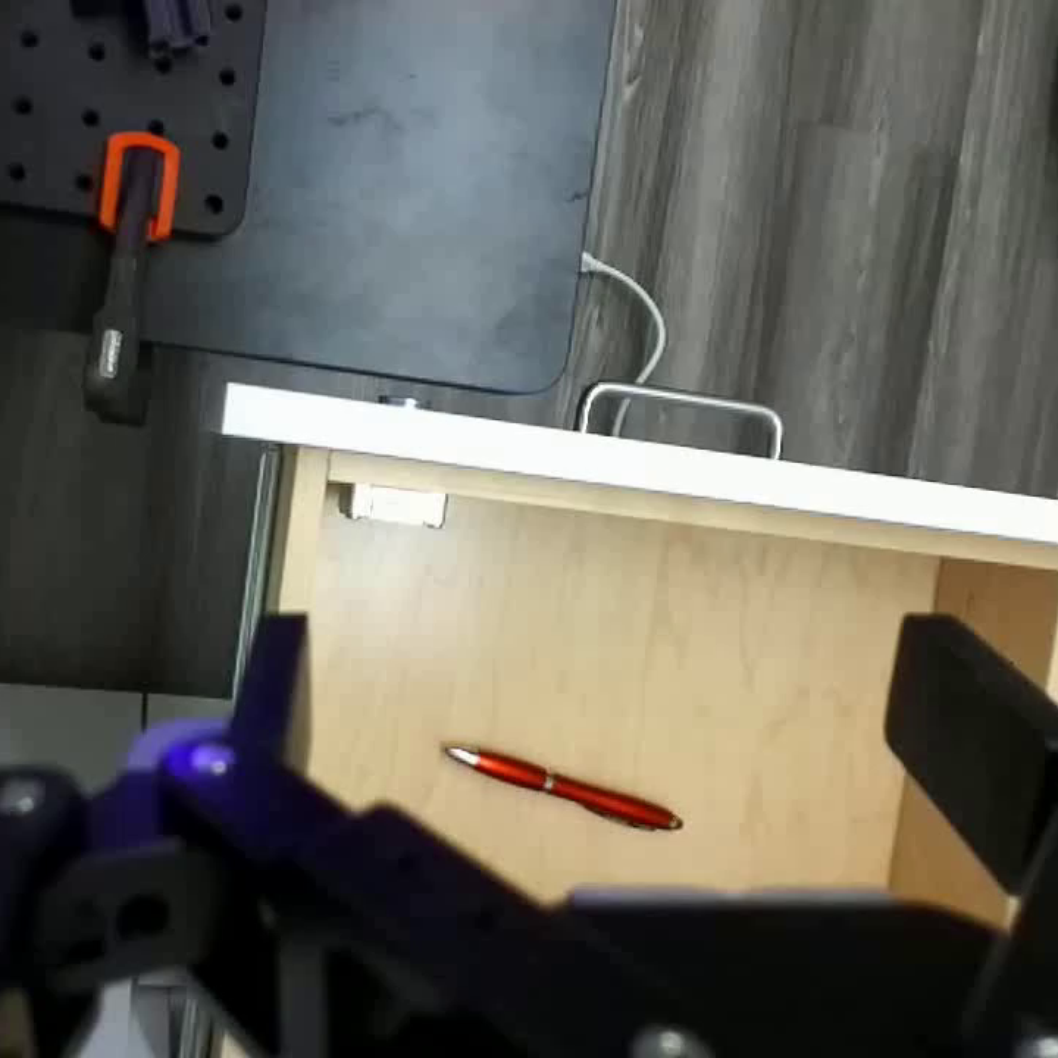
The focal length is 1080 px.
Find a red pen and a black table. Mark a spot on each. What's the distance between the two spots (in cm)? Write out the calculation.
Red pen: pixel (563, 788), depth ≈ 52.8 cm
Black table: pixel (415, 190), depth ≈ 46.5 cm
Offset across the image ≈ 28.3 cm
Depth offset = 52.8 - 46.5 = 6.3 cm
Total distance = √(offset across the image² + depth offset²) = √(28.3² + 6.3²) = 29.0 cm
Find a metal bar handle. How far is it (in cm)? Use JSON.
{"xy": [679, 397], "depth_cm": 126.1}
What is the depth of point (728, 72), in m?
1.247
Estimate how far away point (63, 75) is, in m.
0.421
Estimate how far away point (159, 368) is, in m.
1.144
